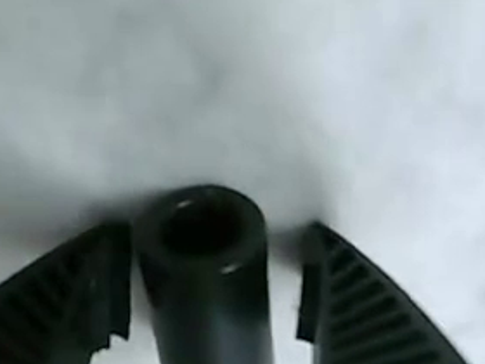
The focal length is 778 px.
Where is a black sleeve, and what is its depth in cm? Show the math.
Location: (208, 326)
Opposite edges: (154, 319), (269, 293)
Span in the image = √((269 - 154)² + (319 - 293)²) = 118 px
Physical span ≈ 1.8 cm
Depth = focal length × physical span / span in the image = 778 × 1.8 / 118 = 11.9 cm
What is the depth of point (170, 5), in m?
0.097
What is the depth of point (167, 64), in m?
0.102
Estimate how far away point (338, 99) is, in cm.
10.6
